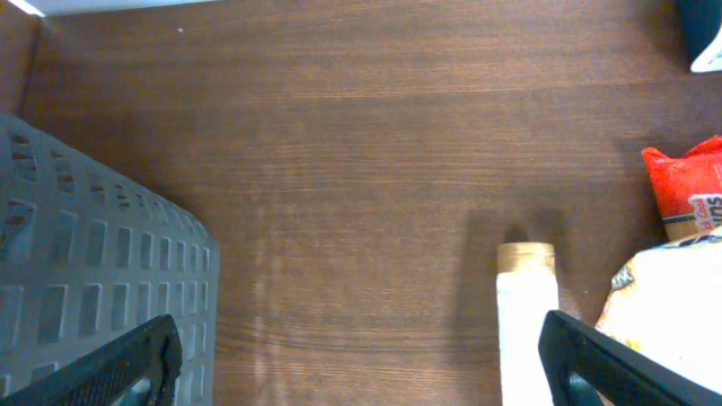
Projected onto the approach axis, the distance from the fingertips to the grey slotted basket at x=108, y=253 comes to 11.1 cm.
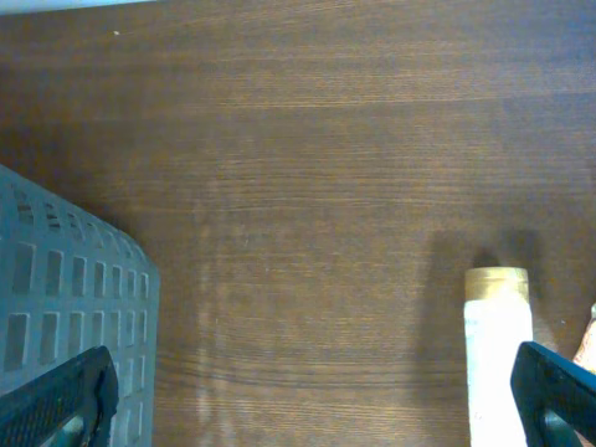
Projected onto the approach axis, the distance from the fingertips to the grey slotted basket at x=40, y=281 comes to 11.2 cm.
